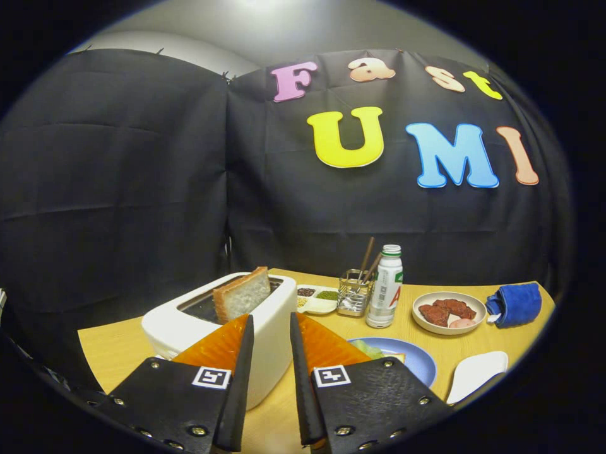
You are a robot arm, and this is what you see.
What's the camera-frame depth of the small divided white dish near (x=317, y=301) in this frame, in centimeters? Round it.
50 cm

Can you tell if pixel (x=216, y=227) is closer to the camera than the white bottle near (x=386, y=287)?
nope

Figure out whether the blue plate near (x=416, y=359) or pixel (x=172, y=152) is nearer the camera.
the blue plate near (x=416, y=359)

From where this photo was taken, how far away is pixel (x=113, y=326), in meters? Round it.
0.28 m

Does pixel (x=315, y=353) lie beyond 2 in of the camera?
yep

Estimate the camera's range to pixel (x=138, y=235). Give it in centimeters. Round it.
61 cm

